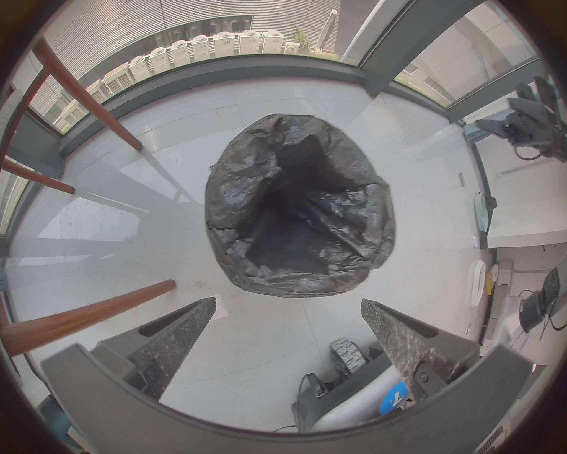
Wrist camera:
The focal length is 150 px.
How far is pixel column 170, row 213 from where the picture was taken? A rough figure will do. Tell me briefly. Looking through the camera, pixel column 170, row 213 is about 13 inches away.
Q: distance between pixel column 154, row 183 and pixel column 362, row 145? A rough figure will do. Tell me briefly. Pixel column 362, row 145 lies at a distance from pixel column 154, row 183 of about 27 inches.
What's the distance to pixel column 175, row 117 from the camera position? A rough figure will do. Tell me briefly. From where the picture was taken, pixel column 175, row 117 is about 14 inches away.
